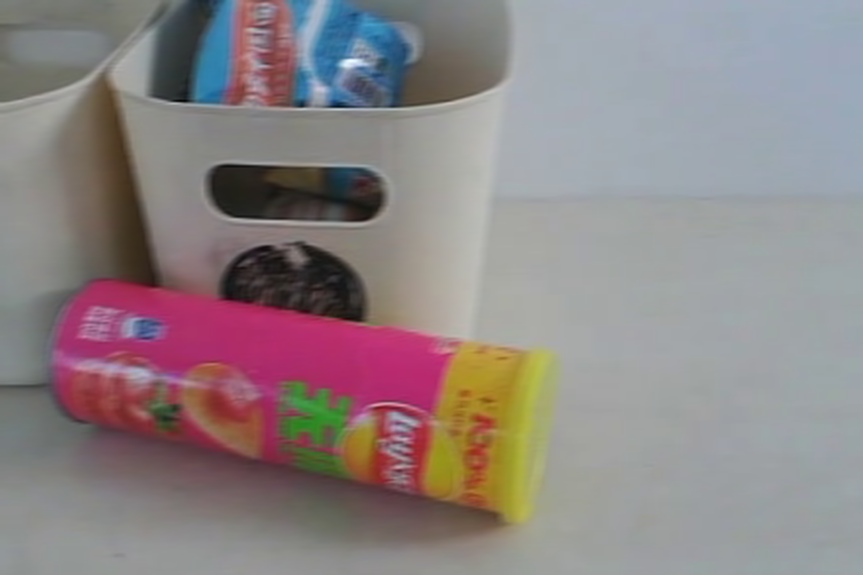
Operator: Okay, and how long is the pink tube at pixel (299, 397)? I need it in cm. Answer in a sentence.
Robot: The actual length of the pink tube at pixel (299, 397) is close to 21 centimeters.
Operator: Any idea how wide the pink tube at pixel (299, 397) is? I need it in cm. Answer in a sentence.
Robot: The breadth of the pink tube at pixel (299, 397) is about 6 centimeters.
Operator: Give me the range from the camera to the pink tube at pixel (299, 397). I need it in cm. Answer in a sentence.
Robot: The pink tube at pixel (299, 397) sits 38 centimeters from the camera.
